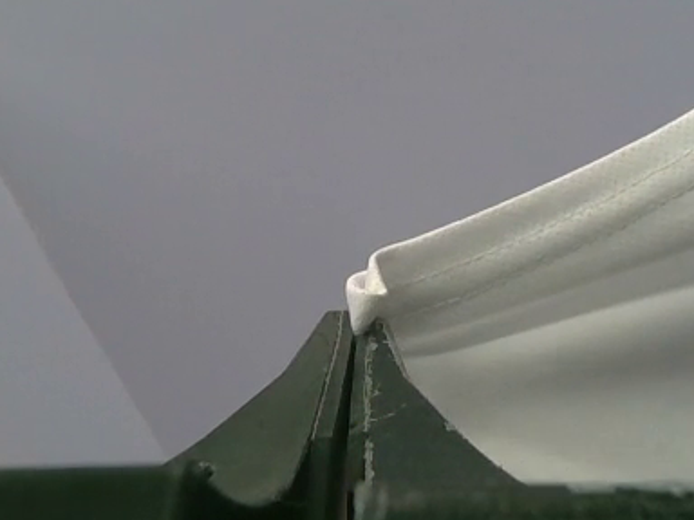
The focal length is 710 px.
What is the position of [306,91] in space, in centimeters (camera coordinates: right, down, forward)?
(-3.5, -14.9, 61.5)

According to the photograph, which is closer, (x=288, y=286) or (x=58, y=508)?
(x=58, y=508)

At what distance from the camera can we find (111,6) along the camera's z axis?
656 millimetres

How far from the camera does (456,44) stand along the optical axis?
55.0 centimetres

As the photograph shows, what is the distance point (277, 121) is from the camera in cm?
63.8

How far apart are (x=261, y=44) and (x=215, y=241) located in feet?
0.680

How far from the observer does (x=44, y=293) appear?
804mm

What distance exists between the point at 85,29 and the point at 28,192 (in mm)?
211

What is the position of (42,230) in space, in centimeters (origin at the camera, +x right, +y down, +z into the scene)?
(-33.8, -3.5, 80.5)

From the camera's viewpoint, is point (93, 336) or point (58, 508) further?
point (93, 336)

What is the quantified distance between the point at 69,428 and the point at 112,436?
0.052 m

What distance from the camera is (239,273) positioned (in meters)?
0.724

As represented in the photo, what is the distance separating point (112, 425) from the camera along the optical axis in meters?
0.797

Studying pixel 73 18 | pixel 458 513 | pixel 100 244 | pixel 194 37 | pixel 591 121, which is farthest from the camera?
pixel 100 244

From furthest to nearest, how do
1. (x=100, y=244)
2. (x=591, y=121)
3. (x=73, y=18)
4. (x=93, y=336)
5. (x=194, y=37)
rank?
(x=93, y=336)
(x=100, y=244)
(x=73, y=18)
(x=194, y=37)
(x=591, y=121)

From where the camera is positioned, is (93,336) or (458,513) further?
(93,336)

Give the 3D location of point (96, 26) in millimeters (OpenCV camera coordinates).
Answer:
(-237, -223, 671)

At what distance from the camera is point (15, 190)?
0.799 metres

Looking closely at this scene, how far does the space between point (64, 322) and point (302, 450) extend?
31.09 inches

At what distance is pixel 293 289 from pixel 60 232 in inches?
11.17

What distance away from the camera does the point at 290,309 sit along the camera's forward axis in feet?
2.360

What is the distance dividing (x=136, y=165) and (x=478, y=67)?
0.363 meters

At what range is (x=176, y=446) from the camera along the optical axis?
0.863 meters
